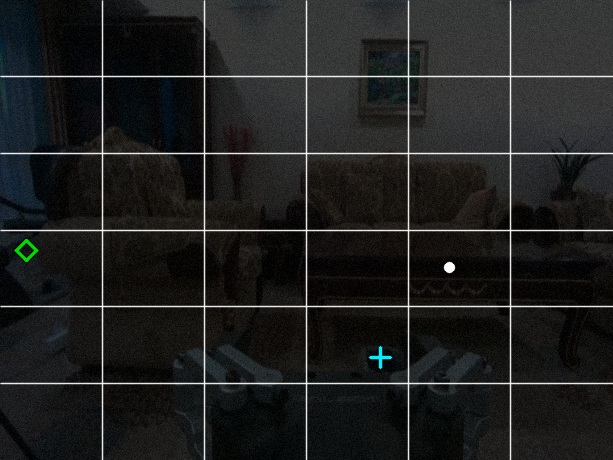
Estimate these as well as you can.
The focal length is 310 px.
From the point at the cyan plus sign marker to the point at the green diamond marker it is 2.7 m.
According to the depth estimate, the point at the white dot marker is 1.8 m from the camera.
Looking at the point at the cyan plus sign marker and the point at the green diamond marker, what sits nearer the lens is the point at the cyan plus sign marker.
